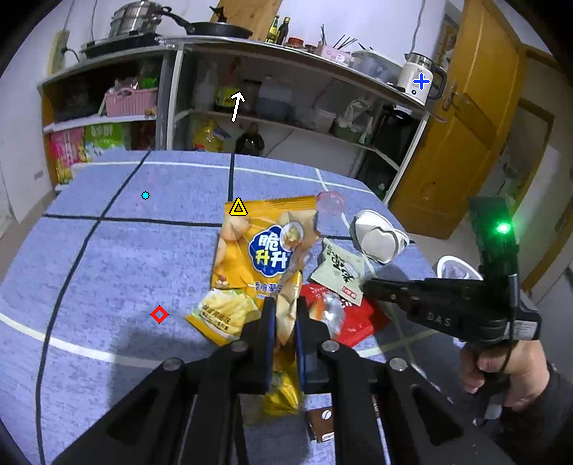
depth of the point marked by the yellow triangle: 164 mm.
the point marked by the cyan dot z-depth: 245 mm.
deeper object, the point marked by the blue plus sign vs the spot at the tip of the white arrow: The spot at the tip of the white arrow.
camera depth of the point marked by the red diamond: 146 mm.
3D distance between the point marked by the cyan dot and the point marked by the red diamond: 177 mm.
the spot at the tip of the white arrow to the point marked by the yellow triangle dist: 967 mm.
